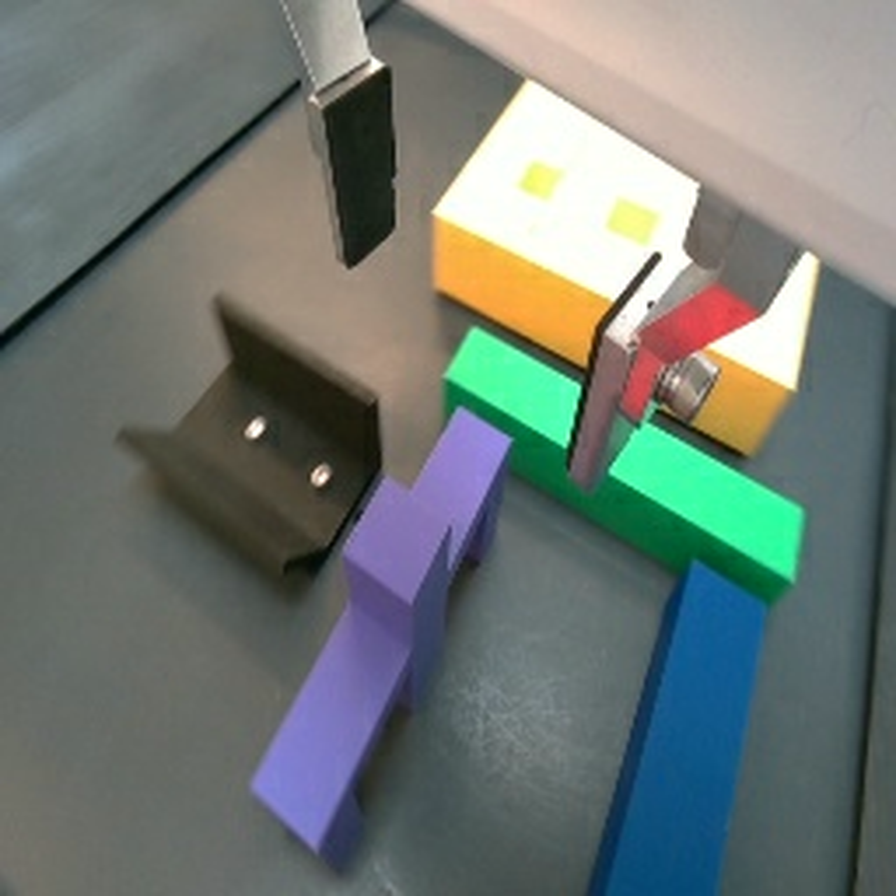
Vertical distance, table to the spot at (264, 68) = 0.8in
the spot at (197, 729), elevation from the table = 0.0in
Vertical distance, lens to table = 10.9in
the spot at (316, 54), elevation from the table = 8.5in
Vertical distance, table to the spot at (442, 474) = 2.6in
